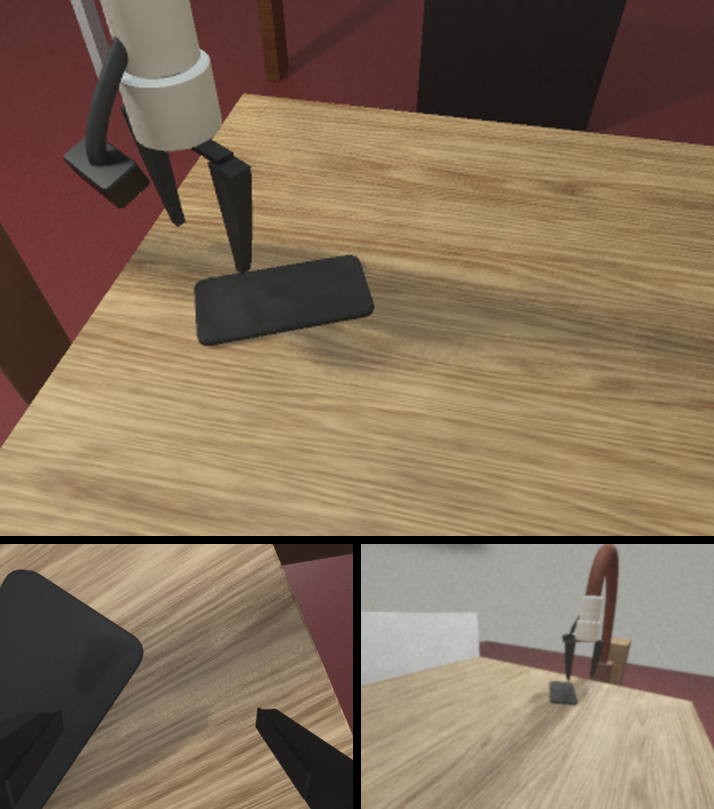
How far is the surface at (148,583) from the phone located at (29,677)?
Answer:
The distance is about 79 millimeters.
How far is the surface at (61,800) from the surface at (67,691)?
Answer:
The distance is about 83 millimeters.
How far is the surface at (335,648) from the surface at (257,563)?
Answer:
The distance is about 1148 millimeters.
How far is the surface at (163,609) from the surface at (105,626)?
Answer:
The distance is about 31 millimeters.
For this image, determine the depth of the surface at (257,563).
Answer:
Around 126 millimeters.
